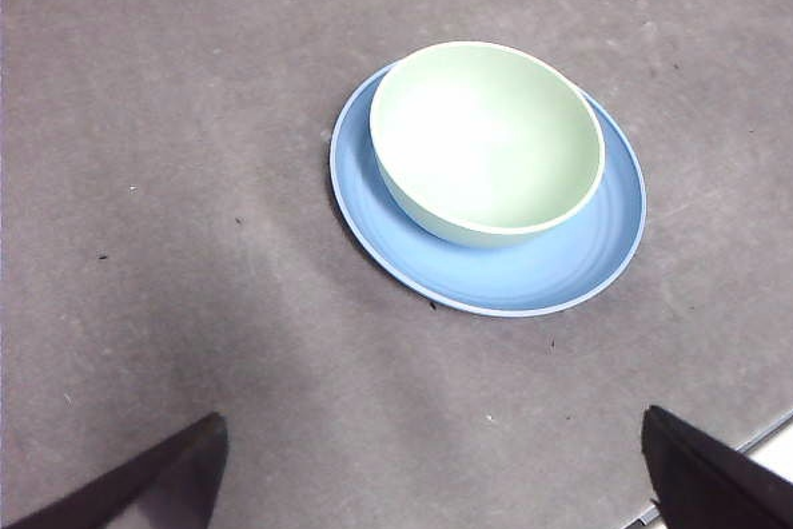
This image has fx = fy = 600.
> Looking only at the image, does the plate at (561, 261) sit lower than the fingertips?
no
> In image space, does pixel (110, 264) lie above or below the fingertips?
above
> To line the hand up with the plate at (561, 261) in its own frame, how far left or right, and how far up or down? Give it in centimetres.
7.6 cm to the right; 4.9 cm down
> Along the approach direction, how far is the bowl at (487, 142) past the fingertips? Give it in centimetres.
approximately 30.8 cm
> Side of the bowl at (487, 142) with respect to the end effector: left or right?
right
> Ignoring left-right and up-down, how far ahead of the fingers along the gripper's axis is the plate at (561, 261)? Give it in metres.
approximately 0.251 m
